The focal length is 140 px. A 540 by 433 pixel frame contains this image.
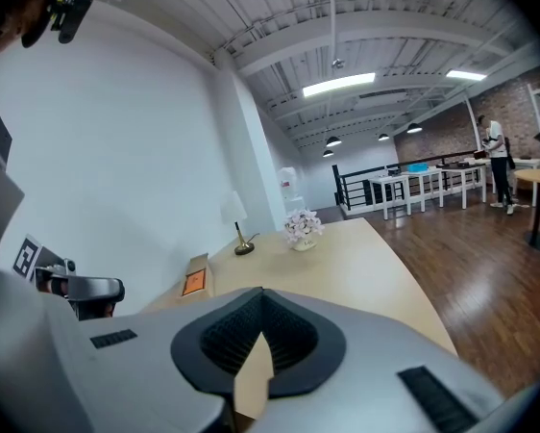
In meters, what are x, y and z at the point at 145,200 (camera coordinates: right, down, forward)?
(-0.617, -0.078, 0.582)

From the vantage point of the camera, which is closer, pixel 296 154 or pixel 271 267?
pixel 271 267

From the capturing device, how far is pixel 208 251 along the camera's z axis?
0.915m

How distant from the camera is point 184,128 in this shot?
0.864 m

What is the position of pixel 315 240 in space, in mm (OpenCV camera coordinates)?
(240, 124, 741)

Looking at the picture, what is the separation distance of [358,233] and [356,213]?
117.12 inches

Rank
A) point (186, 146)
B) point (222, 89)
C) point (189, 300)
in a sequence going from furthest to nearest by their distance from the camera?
point (222, 89) → point (186, 146) → point (189, 300)

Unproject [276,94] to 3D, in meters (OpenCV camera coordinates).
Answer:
(0.151, -2.541, 2.510)

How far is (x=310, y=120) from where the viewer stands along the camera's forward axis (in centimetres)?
410.5

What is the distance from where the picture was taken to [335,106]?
3209 millimetres

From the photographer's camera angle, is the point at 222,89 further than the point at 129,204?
Yes

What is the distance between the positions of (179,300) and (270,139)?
3.239 metres

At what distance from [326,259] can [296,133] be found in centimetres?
488.4

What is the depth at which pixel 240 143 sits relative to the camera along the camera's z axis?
1336mm

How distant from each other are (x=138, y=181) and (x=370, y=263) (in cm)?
107.0

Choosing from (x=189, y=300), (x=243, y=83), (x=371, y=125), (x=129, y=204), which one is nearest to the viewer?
(x=189, y=300)

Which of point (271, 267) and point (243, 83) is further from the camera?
point (243, 83)

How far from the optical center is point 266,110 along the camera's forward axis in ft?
9.379

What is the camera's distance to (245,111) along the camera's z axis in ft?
4.272

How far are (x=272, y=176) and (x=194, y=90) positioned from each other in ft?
3.930

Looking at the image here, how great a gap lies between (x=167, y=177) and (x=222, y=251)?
0.605m

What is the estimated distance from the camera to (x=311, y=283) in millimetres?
462

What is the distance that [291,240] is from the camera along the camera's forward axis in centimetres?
65.7
